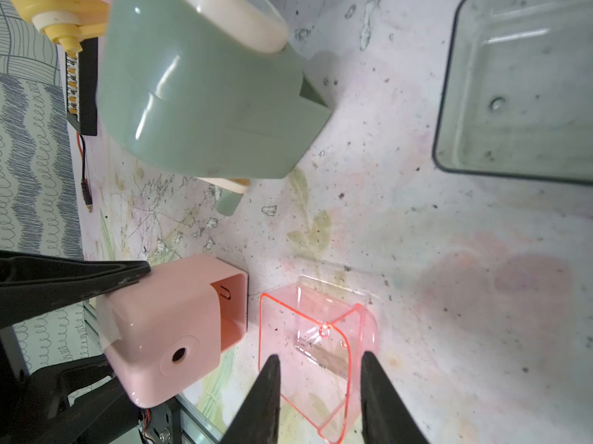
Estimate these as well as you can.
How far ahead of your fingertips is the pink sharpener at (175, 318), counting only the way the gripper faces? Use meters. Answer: Roughly 0.041 m.
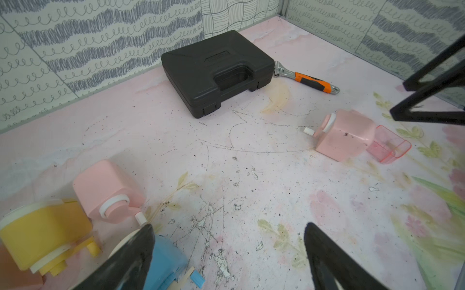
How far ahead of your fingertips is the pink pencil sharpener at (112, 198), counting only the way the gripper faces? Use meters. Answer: Roughly 0.099 m.
